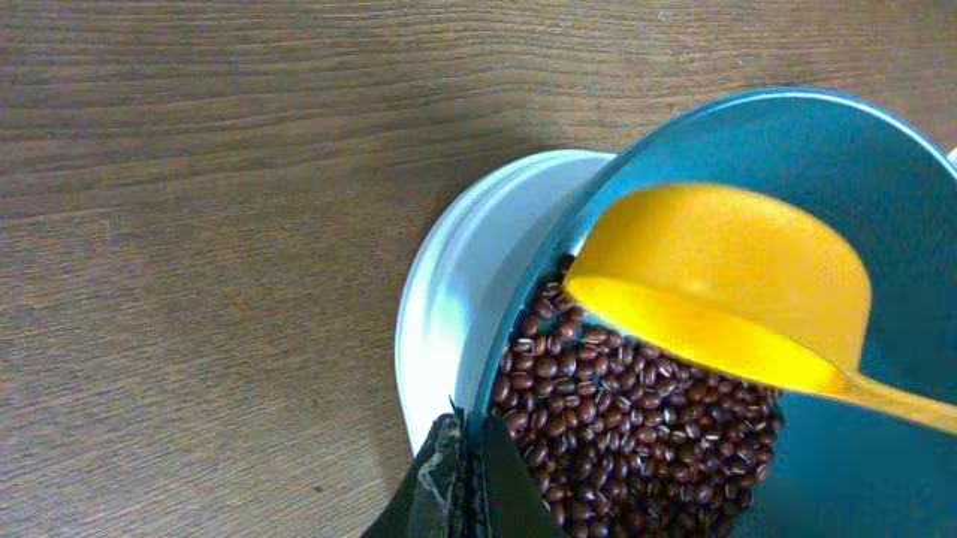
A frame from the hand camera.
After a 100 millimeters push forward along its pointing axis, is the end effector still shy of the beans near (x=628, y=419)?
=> no
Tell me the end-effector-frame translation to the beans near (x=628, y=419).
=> right: 5.3 centimeters, down: 4.8 centimeters, forward: 5.7 centimeters
